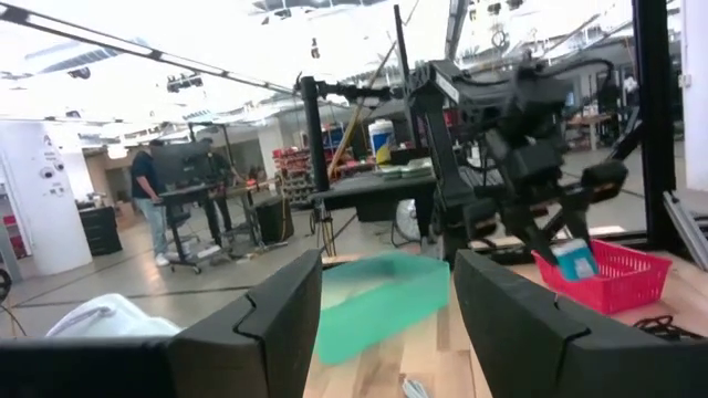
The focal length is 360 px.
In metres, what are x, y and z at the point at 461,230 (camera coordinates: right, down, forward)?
(0.213, 0.057, 0.729)

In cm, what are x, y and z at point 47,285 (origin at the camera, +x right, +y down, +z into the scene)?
(-357.3, 95.9, 408.1)

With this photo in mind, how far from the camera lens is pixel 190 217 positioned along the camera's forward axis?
391.6 cm

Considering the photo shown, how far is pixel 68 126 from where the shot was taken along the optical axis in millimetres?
4497

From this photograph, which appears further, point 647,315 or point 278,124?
point 278,124

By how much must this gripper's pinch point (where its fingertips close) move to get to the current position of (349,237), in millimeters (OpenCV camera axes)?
(-90, 322, 3445)

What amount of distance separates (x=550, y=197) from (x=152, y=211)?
393.9 centimetres

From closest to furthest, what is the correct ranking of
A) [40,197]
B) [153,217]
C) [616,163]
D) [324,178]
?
[616,163] → [324,178] → [153,217] → [40,197]

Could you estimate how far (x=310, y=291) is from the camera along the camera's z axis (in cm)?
8.6

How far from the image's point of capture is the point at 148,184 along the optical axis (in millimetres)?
3477

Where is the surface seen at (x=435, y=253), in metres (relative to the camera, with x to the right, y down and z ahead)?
(0.169, 0.110, 0.773)

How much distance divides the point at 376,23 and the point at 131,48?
2.614 m

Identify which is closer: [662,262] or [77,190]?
[662,262]

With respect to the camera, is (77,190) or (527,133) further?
(77,190)

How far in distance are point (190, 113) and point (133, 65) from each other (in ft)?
2.757

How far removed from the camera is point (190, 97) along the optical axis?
15.430 feet

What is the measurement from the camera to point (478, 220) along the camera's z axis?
444 mm

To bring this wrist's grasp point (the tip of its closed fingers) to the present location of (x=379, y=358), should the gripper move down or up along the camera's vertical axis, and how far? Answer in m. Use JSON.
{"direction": "down", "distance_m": 0.195}

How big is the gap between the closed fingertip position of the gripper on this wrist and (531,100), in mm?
382

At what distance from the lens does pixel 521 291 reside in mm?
76

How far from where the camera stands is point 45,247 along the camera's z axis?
4.110m

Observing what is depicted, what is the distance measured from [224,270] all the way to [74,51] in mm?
3022

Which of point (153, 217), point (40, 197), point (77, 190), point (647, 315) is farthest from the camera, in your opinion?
point (77, 190)

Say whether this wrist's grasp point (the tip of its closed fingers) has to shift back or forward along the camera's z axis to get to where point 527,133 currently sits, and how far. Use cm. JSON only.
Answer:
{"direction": "forward", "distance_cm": 33.1}

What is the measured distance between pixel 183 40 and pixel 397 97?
355.1cm

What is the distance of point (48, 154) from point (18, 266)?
4.420ft

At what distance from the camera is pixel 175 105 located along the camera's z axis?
4.732 metres
